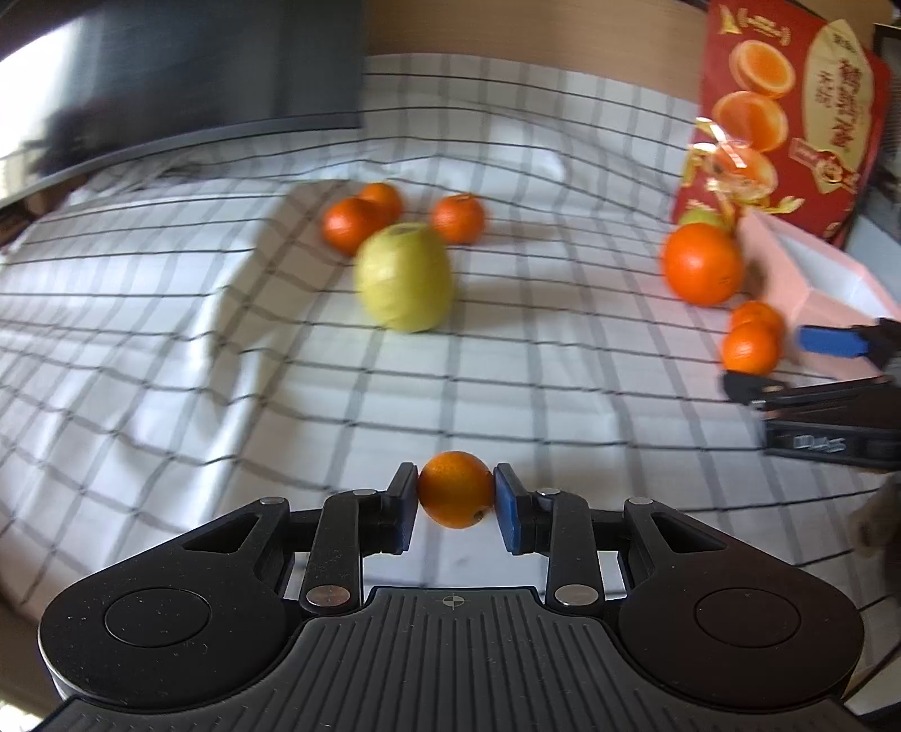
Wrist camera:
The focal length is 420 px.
Is the green fruit at (x=401, y=268) too wide to be grasped by fingers that can open only to 0.099 m?
a. Yes
b. No

b

If the green fruit at (x=401, y=268) stays put, which way does the pink box at (x=795, y=273) go to reach it, right or left?
a. right
b. left

b

Going by the image alone, is the green fruit at (x=401, y=268) on the right or the left of the large orange at (x=702, y=265)?
a. right
b. left

b

